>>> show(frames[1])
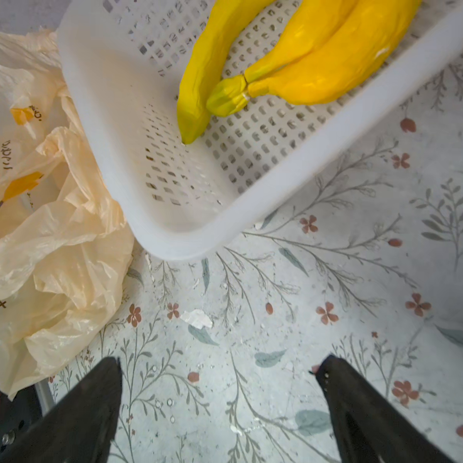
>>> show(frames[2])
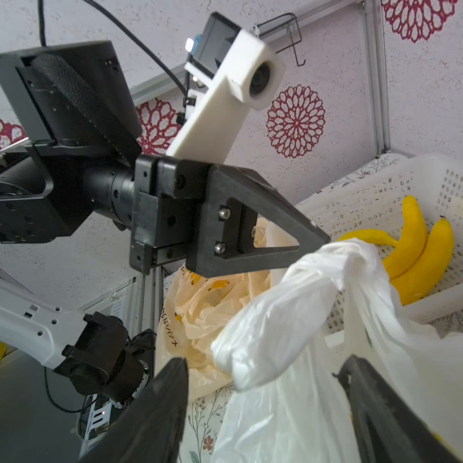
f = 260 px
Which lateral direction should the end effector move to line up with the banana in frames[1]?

Right

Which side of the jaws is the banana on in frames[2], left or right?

Right

